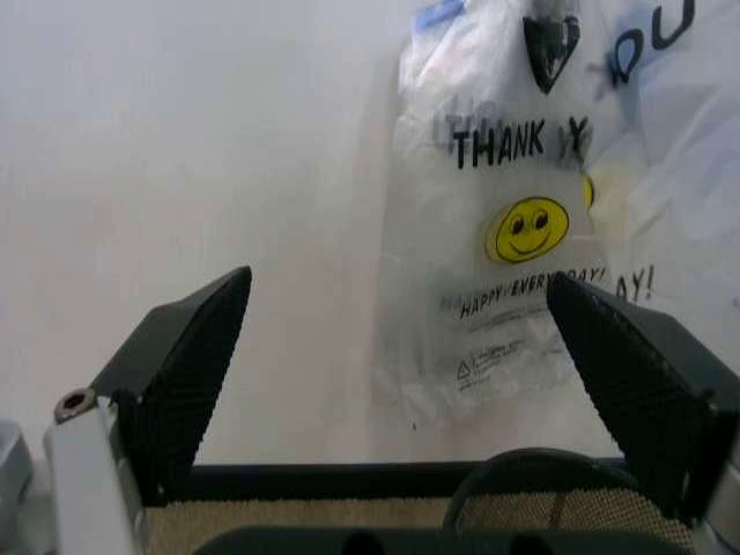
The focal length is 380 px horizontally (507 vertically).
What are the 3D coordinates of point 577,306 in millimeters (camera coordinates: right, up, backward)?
(60, -6, -106)

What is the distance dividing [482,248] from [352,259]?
0.163 metres

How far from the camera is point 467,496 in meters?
0.616

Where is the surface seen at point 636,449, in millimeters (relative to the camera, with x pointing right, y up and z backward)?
(62, -29, -87)

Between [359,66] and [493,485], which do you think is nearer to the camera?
[359,66]

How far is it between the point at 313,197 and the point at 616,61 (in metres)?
0.371

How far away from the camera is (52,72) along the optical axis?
1.298 ft

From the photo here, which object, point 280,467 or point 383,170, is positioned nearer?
point 383,170

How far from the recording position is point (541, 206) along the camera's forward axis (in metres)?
0.466

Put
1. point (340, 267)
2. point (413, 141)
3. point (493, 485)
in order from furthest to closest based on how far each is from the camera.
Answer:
1. point (493, 485)
2. point (340, 267)
3. point (413, 141)

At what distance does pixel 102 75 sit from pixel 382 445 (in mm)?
507

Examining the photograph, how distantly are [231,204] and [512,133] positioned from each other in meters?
0.332

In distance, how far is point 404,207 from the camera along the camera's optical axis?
404mm

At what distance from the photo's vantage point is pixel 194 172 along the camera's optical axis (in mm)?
440

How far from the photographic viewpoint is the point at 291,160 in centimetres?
44.8

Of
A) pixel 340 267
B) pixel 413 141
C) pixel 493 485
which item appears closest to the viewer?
pixel 413 141

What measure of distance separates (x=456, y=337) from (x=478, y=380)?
0.060 metres

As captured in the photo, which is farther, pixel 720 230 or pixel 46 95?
pixel 720 230

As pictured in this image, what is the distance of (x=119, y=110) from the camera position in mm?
413

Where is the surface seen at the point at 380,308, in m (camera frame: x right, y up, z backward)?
(0.016, -0.023, -0.429)

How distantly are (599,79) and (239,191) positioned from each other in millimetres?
429

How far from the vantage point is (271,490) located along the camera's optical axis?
0.580m

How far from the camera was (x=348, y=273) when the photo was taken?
497mm
